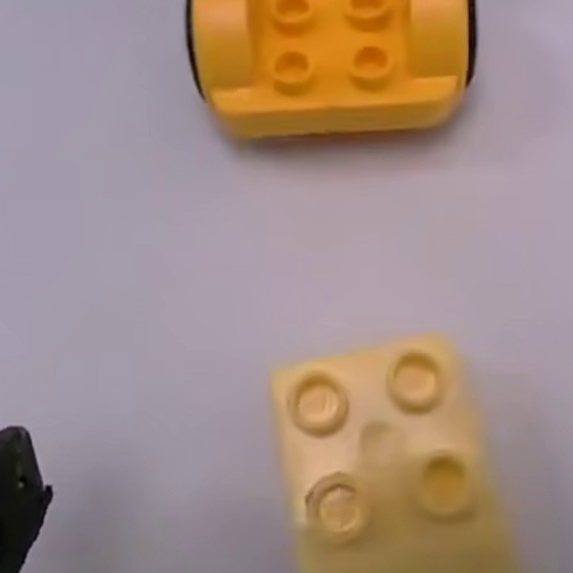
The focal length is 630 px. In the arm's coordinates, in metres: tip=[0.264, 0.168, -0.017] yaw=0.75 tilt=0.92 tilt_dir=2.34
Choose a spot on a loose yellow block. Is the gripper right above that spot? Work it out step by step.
Loose yellow block: at (381, 448)
Spot straight below the gripper: (347, 465)
Offset right in the image ≈ 0.005 m
Offset up in the image ≈ 0.002 m
Image right, in the arm's axes = (cos(yaw), sin(yaw)) = (cos(0.75), sin(0.75)) = (0.732, 0.682)
Image up, in the arm's axes = (-sin(yaw), cos(yaw)) = (-0.682, 0.732)
Move = offset right * image right + offset up * image up = 0.005 * (0.732, 0.682) + 0.002 * (-0.682, 0.732) = (0.002, 0.005) m
Target = tip + move = (0.264, 0.168) + (0.002, 0.005) = (0.266, 0.173) m
Distance to move = sqrt(0.002^2 + 0.005^2) = 0.005 m
Lined up (within 0.02 m)? 0.005 < 0.02, so yes
